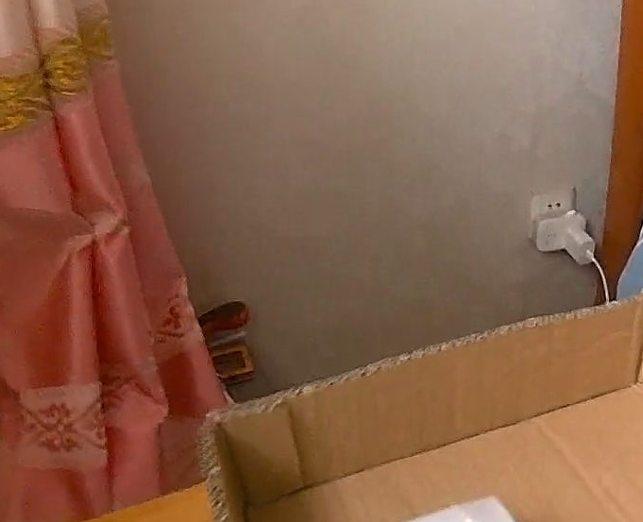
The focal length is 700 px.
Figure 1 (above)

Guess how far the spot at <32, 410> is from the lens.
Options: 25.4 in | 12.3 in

25.4 in

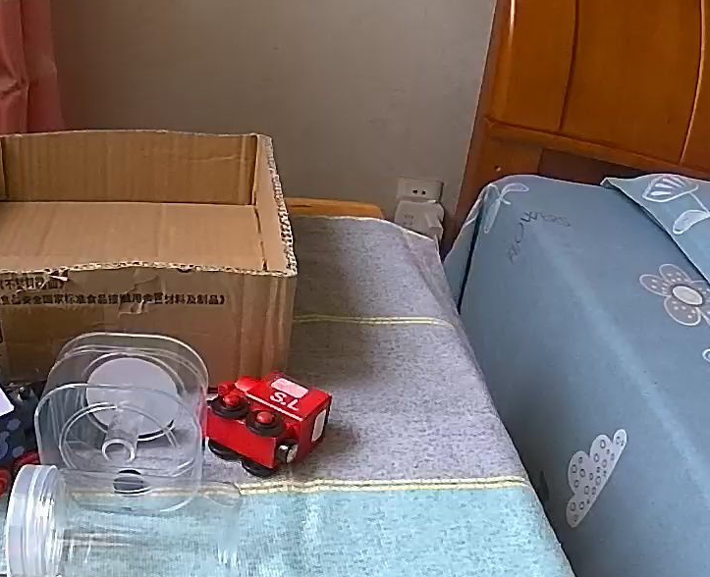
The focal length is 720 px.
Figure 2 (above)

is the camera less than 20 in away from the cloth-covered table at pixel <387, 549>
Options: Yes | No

Yes

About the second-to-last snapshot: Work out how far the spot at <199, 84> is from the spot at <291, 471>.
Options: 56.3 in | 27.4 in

27.4 in

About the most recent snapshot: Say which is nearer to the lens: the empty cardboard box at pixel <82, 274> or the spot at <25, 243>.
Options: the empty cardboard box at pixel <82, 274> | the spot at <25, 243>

the empty cardboard box at pixel <82, 274>

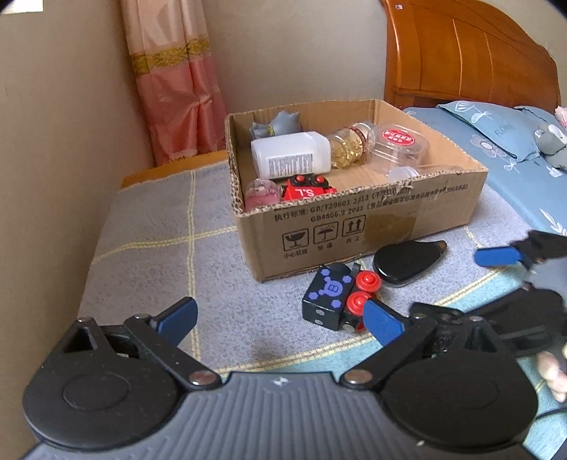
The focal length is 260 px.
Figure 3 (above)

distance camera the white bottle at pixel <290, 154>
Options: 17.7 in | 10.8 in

10.8 in

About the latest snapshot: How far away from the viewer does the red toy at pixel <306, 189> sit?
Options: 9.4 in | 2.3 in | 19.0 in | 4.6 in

9.4 in

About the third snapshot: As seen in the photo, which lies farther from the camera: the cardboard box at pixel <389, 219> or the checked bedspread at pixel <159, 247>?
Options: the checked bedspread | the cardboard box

the checked bedspread

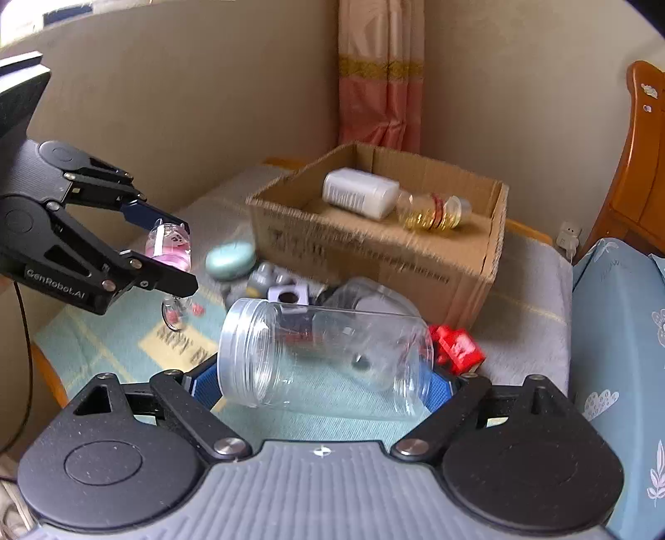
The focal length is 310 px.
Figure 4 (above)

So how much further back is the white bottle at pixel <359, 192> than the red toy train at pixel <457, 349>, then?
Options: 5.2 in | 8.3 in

5.2 in

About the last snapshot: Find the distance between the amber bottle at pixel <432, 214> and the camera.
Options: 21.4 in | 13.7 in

13.7 in

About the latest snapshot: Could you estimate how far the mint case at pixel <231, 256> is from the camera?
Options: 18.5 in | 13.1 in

13.1 in

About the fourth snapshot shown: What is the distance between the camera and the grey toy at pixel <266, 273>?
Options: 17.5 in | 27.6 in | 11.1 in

11.1 in

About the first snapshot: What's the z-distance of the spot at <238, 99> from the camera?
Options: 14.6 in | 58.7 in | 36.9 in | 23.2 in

36.9 in

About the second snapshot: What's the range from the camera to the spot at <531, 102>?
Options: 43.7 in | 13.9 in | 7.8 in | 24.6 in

43.7 in

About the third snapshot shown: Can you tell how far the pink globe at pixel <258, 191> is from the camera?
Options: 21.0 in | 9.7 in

9.7 in

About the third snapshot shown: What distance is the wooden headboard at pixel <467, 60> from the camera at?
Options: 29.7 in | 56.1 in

29.7 in

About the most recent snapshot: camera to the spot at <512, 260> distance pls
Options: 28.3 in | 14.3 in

14.3 in

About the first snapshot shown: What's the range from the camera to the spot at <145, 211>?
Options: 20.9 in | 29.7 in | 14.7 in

29.7 in

